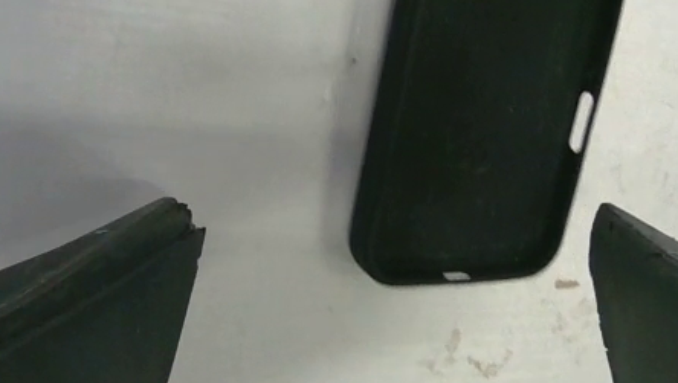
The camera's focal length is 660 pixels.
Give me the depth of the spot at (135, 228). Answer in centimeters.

It's 12.7 centimeters away.

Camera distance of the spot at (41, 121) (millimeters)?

The spot at (41, 121) sits about 149 millimeters away.

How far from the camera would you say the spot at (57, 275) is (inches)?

Roughly 4.1 inches.

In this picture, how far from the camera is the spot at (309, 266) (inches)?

Around 7.5 inches.

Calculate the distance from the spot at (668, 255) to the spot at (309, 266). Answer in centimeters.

roughly 10.6 centimeters

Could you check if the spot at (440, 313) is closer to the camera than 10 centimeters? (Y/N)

N

